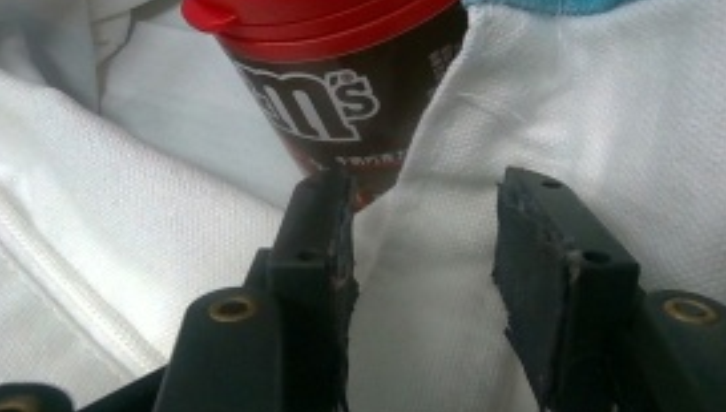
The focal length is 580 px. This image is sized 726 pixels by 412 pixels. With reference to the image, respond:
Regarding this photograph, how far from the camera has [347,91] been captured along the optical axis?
0.349 ft

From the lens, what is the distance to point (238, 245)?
0.356ft

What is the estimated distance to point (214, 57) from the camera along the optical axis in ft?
0.73

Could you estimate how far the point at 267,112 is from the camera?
0.12 m

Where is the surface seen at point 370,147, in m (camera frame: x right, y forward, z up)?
(0.002, 0.118, 0.012)

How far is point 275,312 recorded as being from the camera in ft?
0.23

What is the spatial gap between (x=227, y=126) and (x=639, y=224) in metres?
0.15

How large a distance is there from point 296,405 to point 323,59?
0.187ft

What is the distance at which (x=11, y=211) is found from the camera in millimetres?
137

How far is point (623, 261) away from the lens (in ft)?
0.22

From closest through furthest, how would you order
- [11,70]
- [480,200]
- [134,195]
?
1. [480,200]
2. [134,195]
3. [11,70]

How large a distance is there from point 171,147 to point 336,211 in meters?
0.13

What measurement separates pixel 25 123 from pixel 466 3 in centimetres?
10.1

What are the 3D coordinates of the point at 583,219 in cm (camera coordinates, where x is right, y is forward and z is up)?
(3.0, 7.7, -0.2)

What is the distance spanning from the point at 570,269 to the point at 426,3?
0.05 metres

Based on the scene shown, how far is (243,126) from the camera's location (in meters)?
0.20

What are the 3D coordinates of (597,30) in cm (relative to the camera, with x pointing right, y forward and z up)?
(4.1, 9.9, 3.0)

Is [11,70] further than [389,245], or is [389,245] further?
[11,70]

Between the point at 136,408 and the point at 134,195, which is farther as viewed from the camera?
the point at 134,195

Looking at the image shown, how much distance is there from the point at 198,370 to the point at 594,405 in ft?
0.16

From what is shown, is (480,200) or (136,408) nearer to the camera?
(136,408)

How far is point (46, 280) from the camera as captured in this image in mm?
129

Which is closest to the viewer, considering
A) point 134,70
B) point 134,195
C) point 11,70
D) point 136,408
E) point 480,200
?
point 136,408
